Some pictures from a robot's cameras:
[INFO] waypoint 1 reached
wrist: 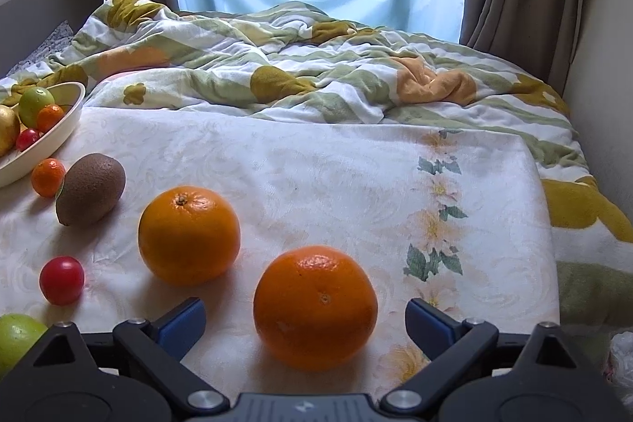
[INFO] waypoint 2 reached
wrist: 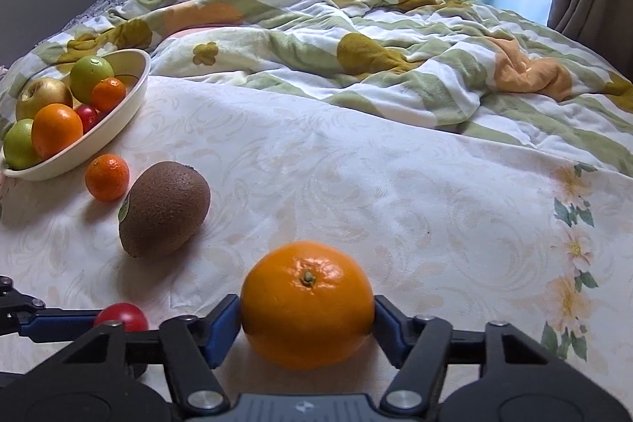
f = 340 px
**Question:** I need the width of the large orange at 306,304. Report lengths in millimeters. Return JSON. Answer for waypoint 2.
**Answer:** {"answer_mm": 49}

